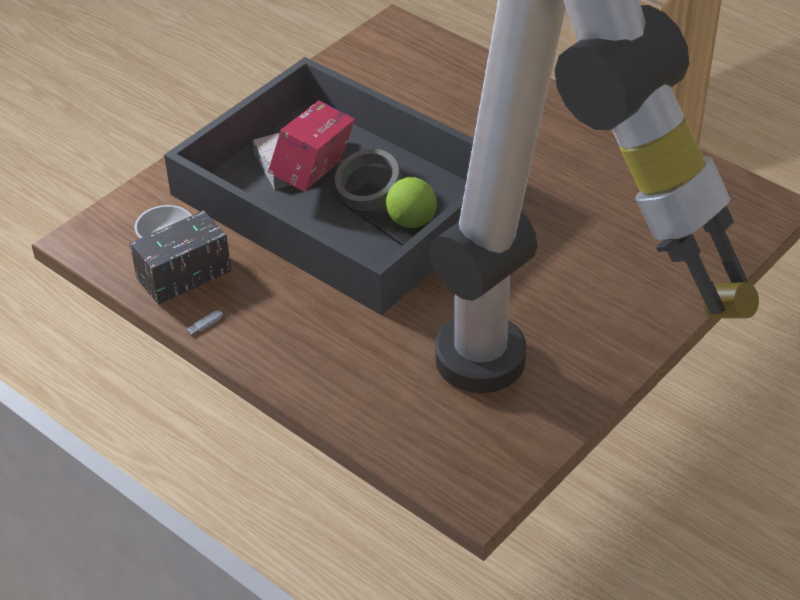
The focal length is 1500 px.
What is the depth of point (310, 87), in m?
2.310
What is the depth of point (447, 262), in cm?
178.2
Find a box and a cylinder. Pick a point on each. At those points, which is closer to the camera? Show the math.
Box: at (181, 257), depth ≈ 199.5 cm
Cylinder: at (736, 300), depth ≈ 150.1 cm
Comparison: 150.1 < 199.5
Closer: cylinder
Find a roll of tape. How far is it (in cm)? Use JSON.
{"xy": [357, 163], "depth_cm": 217.0}
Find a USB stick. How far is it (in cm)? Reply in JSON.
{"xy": [205, 322], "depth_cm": 198.8}
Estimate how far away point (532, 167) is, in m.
2.215
